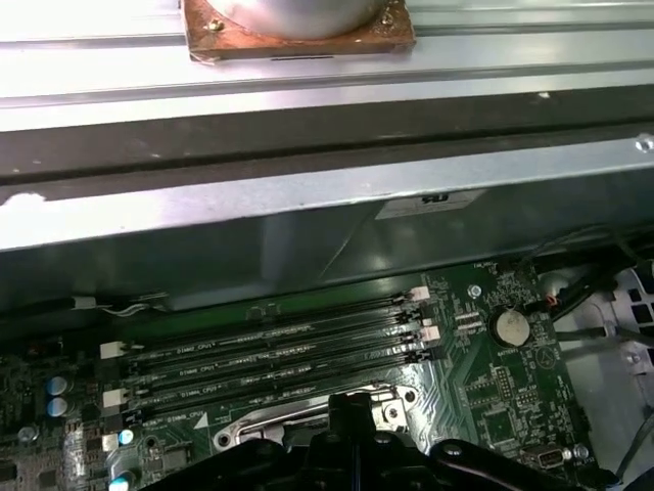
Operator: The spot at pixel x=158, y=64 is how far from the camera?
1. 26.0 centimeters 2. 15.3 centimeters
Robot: 1.
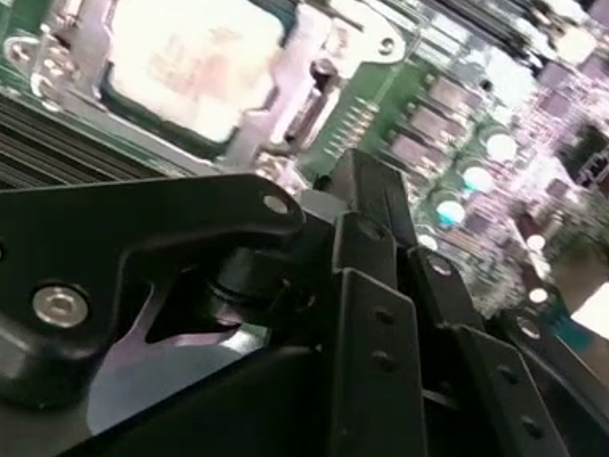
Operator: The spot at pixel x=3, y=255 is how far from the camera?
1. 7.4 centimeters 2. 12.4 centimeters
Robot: 1.
